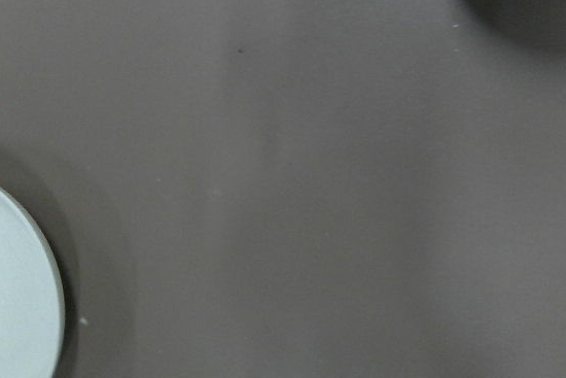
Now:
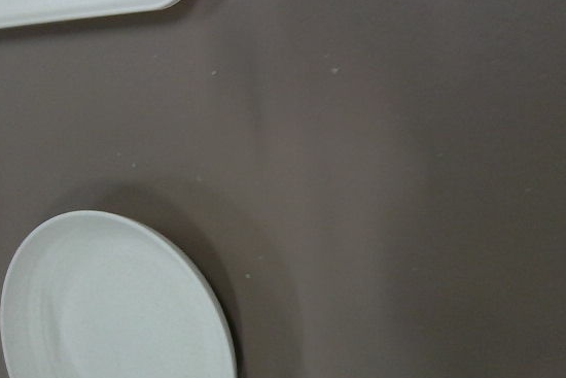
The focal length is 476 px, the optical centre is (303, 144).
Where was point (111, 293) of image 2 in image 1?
out of view
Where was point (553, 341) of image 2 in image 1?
[88, 279]
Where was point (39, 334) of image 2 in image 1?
out of view
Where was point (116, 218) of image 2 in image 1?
out of view
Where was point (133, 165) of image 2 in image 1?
out of view
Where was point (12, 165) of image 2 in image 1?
out of view
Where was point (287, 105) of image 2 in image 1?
out of view
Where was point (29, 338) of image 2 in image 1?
out of view
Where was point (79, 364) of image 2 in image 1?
out of view
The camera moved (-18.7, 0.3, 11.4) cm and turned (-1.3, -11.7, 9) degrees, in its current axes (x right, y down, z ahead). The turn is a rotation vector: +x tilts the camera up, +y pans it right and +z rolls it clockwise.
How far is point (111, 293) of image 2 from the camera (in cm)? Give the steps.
In image 1: out of view, so can't triangulate
Depth ≈ 33.4 cm
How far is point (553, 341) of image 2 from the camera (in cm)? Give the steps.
In image 1: (88, 279)
Lens distortion: small
With the camera's turn undone = (88, 279) rotated by (1.3, 11.7, -9) degrees = (218, 282)
Disparity in x = 218 - 553 = -335 px
Pixels from centre = 218 - 303 = -85 px
Depth = (focal length * move right - pixels from centre * move ahead) / disparity = (476 * (-18.7) - (-85) * 11.4) / (-335) = (-8901.2 - (-969)) / (-335) = -7932.2 / (-335) = 23.7 cm
